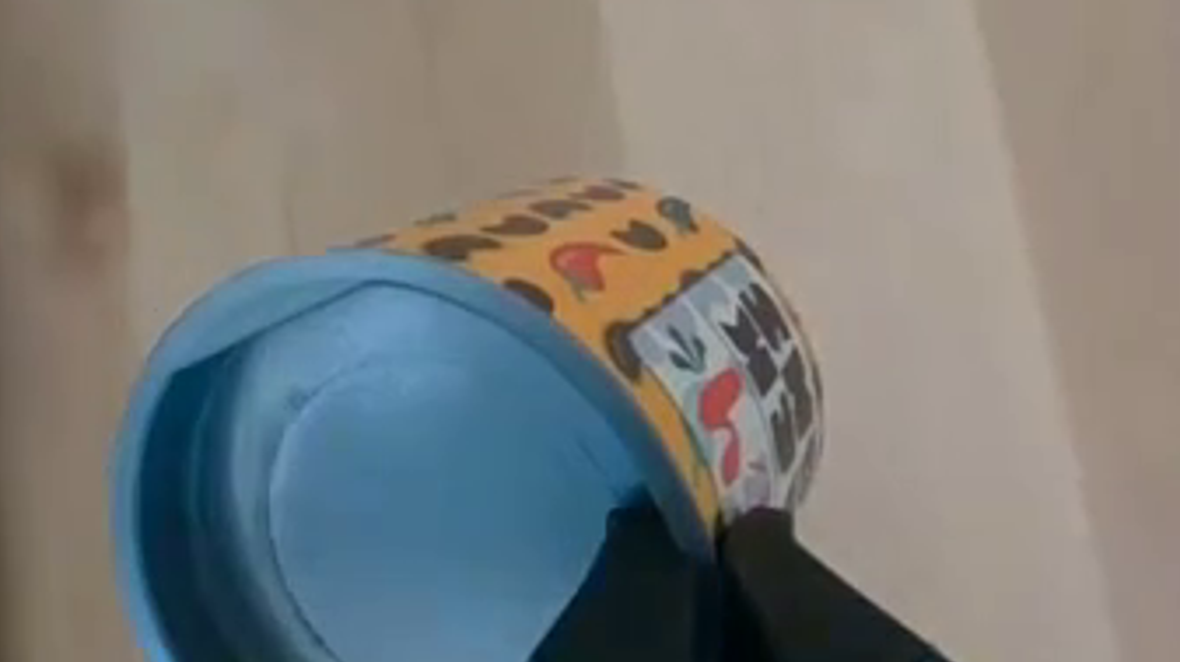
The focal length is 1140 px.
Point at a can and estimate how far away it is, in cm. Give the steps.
Location: (390, 555)
Opposite edges: (148, 651), (729, 235)
Span in the image = √((729 - 148)² + (651 - 235)²) = 715 px
True span ≈ 7.6 cm
Distance from the camera = focal length · true span / span in the image = 1140 · 7.6 / 715 = 12.1 cm
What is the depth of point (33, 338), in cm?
33.2
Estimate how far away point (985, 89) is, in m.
0.287
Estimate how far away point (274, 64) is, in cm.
33.1
